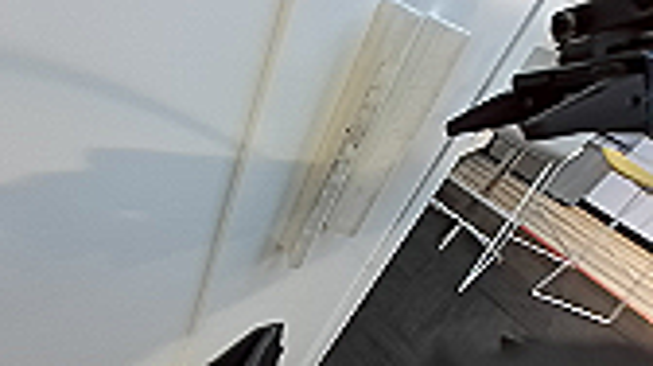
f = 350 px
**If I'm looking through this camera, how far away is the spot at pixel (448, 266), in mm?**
1951

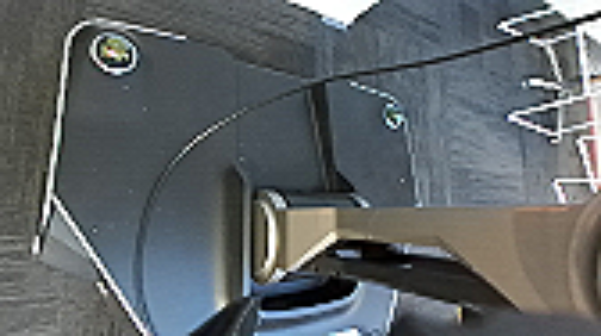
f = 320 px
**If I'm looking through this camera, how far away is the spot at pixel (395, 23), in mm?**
1210

